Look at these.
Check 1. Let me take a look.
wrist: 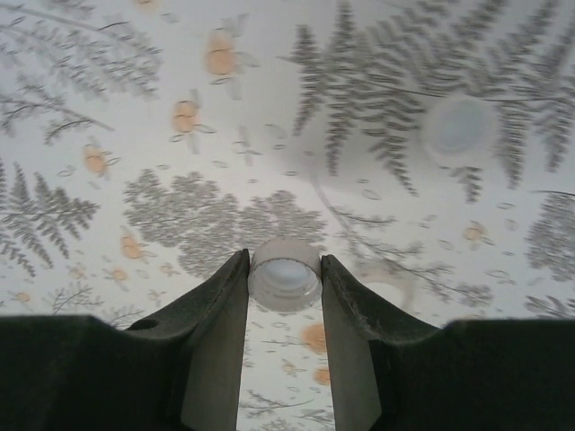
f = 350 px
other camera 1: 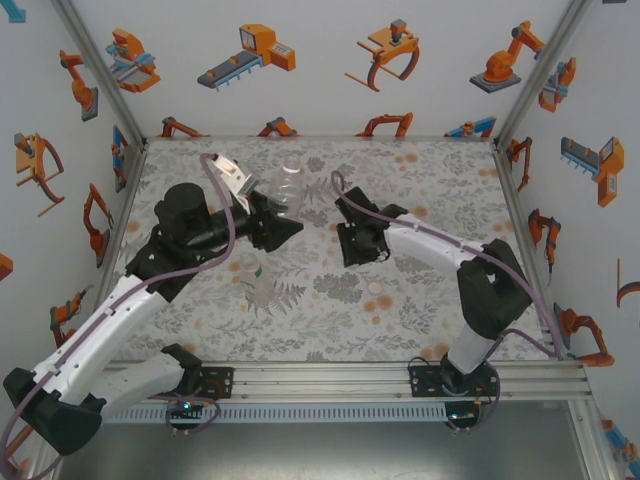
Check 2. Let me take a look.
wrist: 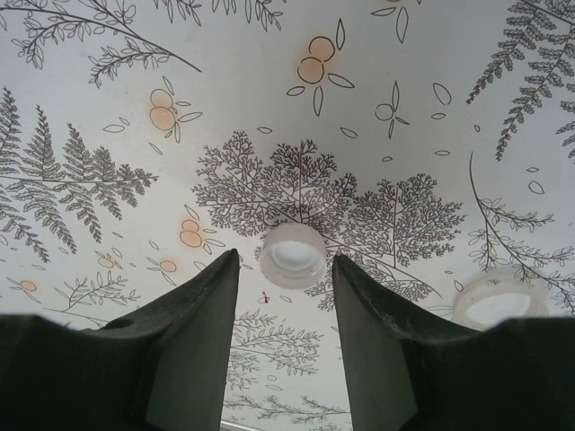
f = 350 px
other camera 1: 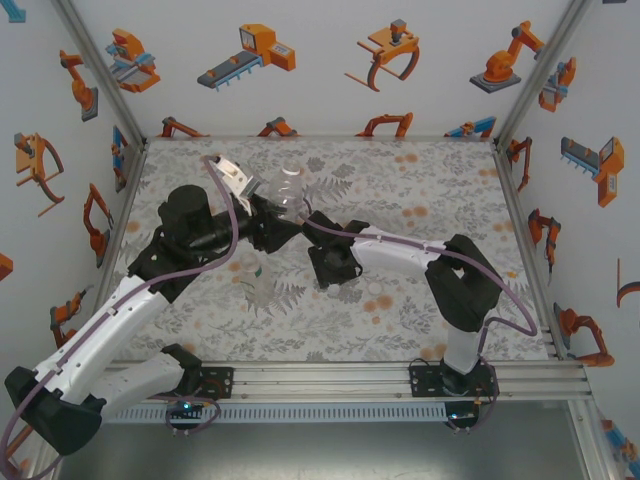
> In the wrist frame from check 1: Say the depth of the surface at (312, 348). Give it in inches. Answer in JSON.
{"estimate_in": 9.7}
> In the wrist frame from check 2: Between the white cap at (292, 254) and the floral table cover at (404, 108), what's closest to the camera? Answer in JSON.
{"estimate": "floral table cover"}
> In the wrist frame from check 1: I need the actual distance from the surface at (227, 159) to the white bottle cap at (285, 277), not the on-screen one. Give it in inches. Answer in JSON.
{"estimate_in": 3.1}
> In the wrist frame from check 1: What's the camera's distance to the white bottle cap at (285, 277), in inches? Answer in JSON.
{"estimate_in": 5.5}
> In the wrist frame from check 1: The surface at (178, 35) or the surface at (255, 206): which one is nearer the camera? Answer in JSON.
{"estimate": "surface at (178, 35)"}
